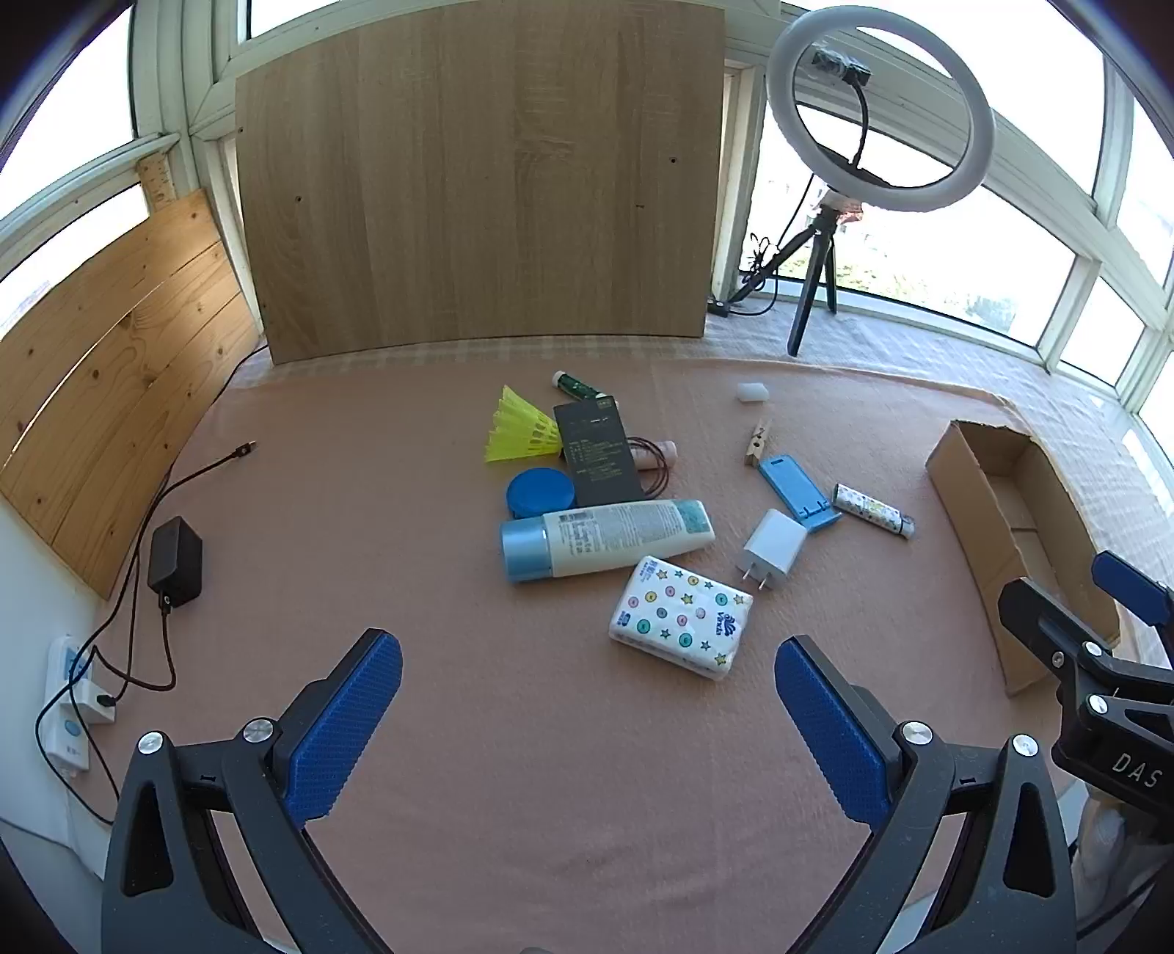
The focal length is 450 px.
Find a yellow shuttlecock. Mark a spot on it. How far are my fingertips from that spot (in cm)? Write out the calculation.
Where the fingertips would meet: pixel (588, 618), depth ≈ 13.1 cm
Yellow shuttlecock: pixel (523, 432), depth ≈ 33.3 cm
Ahead = object depth - fingertip depth = 33.3 - 13.1 = 20.2 cm
Right of the fingertips ≈ -4.9 cm
Down from the fingertips ≈ -8.6 cm
Total distance = sqrt(ahead^2 + right^2 + down^2) = sqrt(20.2^2 + (-4.9)^2 + (-8.6)^2) = 22.5 cm
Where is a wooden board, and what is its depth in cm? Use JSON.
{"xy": [483, 166], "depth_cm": 35.6}
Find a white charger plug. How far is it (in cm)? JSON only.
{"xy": [768, 555], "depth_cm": 28.3}
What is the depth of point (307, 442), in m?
0.378
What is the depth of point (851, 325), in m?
0.558
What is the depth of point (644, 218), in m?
0.403
